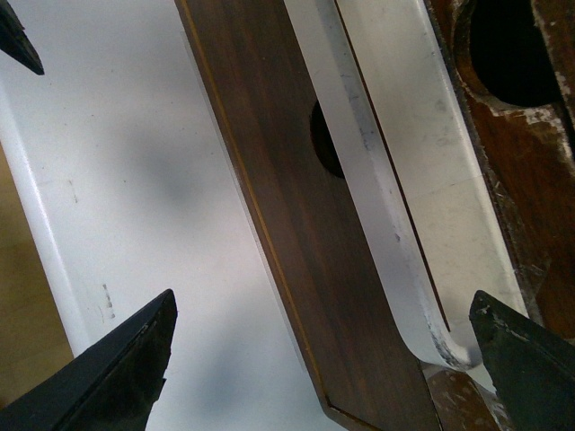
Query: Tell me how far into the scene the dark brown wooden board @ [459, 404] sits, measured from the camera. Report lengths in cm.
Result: I'd say 14.6 cm.
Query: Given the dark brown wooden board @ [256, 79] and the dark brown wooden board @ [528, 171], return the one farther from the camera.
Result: Probably the dark brown wooden board @ [256, 79].
